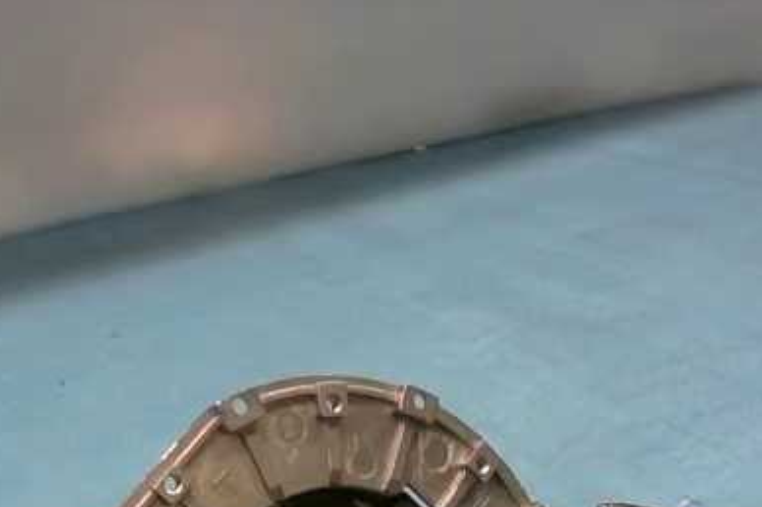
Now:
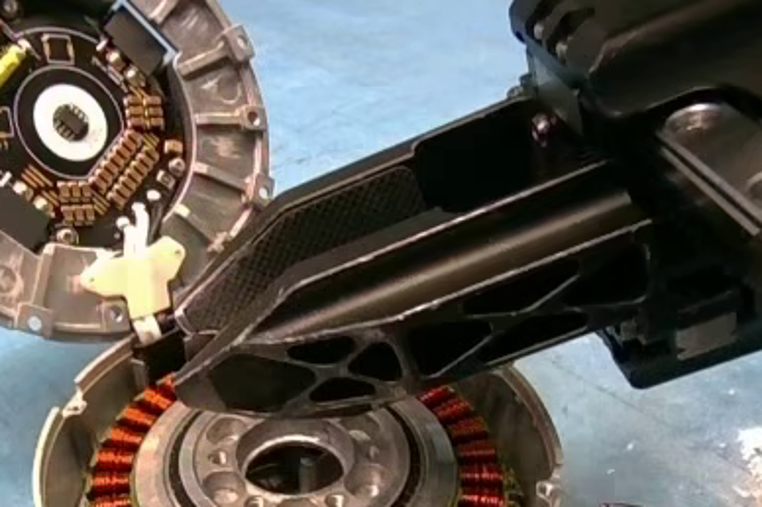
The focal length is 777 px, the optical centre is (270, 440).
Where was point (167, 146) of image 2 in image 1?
out of view
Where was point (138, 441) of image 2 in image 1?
out of view
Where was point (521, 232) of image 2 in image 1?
out of view
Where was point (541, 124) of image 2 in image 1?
out of view
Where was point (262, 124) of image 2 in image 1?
out of view
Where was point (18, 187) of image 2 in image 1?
out of view
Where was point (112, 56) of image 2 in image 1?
out of view
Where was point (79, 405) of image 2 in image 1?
out of view
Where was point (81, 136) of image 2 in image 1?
out of view
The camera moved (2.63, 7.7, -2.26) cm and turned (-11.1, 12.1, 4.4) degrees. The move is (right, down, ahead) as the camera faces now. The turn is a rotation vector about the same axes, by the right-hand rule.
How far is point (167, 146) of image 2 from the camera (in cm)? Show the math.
Match in image 1: out of view, so can't triangulate
Depth by eye ~ 17.6 cm
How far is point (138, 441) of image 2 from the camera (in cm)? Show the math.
Match in image 1: out of view, so can't triangulate
Depth by eye ~ 15.6 cm
